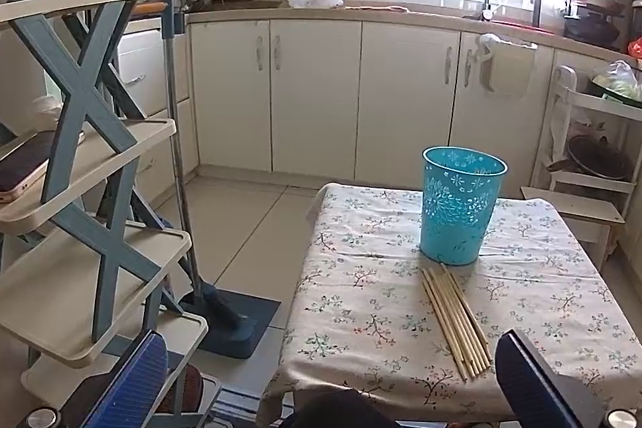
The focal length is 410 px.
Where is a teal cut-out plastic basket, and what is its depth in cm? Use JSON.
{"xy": [462, 180], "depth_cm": 55.6}
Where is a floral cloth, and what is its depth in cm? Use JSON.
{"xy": [363, 327], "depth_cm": 50.6}
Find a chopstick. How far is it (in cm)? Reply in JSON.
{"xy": [465, 339], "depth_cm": 48.7}
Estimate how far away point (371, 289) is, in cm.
57.9
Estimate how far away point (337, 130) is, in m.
1.666
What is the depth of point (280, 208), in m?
1.678
